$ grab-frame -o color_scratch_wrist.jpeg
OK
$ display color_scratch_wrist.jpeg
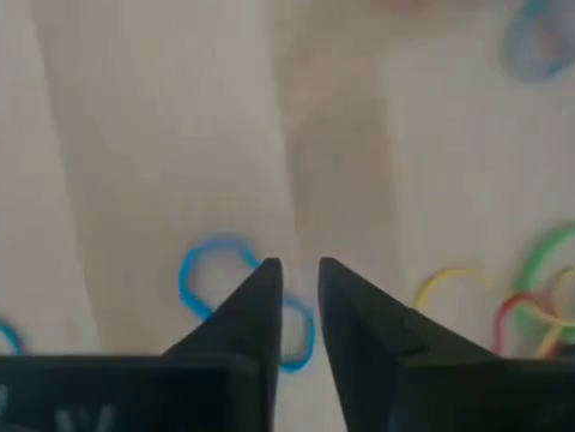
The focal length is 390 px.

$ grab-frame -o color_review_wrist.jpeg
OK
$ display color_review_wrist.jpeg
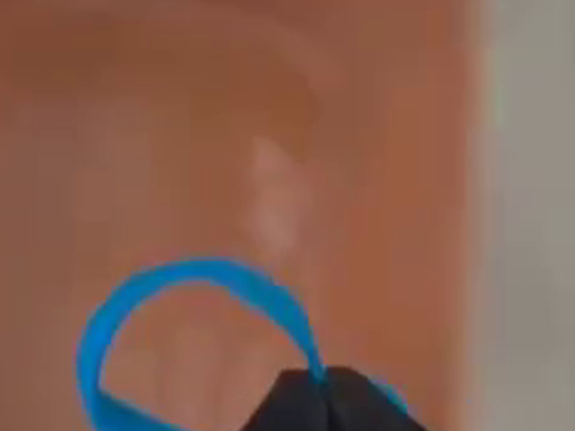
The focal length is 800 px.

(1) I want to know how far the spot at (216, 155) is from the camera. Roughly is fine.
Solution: about 0.24 m
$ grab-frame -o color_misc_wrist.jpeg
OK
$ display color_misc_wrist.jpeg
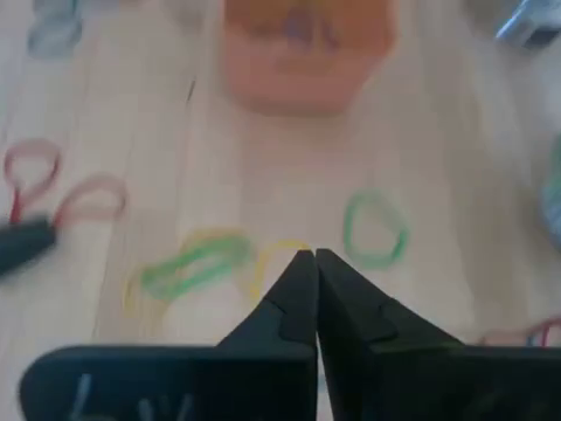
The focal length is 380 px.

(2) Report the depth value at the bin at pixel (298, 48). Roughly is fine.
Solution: about 0.28 m
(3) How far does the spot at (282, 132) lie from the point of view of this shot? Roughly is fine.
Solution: about 0.34 m
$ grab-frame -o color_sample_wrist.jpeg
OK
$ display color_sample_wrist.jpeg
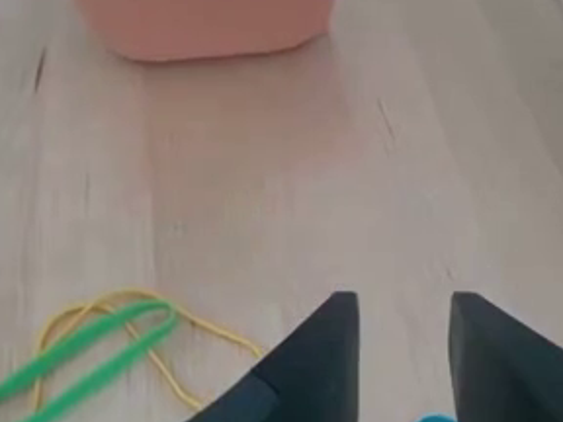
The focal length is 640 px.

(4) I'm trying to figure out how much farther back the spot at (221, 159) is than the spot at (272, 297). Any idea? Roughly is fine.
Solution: about 0.04 m
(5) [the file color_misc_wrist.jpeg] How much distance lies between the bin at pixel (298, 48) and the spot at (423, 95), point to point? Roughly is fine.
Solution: about 0.18 m
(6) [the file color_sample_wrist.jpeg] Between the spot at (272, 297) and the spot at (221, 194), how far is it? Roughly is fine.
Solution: about 0.06 m
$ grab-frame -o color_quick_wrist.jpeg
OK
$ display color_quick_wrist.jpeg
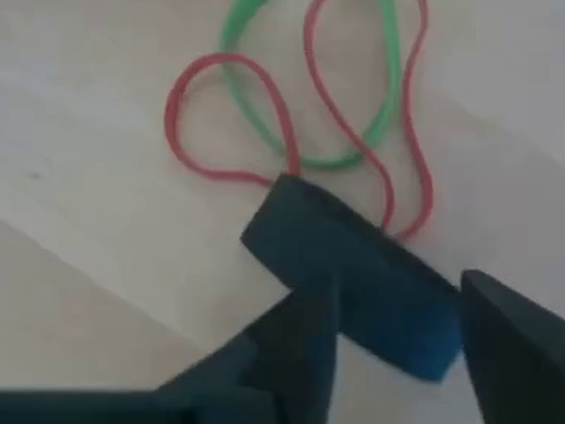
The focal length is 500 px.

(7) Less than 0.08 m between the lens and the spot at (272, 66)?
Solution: no
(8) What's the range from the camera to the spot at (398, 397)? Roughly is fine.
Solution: about 0.13 m
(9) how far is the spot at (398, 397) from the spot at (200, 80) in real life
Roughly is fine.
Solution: about 0.10 m
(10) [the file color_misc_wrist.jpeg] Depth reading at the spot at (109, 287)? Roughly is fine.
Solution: about 0.26 m
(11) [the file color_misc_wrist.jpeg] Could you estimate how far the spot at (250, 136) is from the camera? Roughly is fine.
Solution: about 0.33 m
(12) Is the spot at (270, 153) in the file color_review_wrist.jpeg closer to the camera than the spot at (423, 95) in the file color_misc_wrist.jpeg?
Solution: yes
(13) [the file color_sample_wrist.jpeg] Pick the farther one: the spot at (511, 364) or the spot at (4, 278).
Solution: the spot at (4, 278)
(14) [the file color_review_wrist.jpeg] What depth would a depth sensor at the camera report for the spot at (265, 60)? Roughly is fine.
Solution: about 0.26 m
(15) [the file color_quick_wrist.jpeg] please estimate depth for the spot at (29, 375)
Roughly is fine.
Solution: about 0.14 m
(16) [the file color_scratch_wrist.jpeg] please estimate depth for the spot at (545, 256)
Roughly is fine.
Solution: about 0.20 m
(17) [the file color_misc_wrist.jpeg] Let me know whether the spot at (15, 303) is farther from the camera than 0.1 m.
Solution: yes
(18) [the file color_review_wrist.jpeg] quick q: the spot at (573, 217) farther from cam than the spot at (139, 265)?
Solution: yes
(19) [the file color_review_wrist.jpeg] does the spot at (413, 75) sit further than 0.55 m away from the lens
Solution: no
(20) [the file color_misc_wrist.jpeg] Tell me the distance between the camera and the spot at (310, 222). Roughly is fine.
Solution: about 0.31 m
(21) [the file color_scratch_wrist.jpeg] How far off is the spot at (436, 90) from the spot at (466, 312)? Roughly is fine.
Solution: about 0.10 m
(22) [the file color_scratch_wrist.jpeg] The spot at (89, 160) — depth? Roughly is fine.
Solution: about 0.15 m
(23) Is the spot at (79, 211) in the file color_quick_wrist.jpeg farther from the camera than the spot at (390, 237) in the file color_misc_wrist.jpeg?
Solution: no
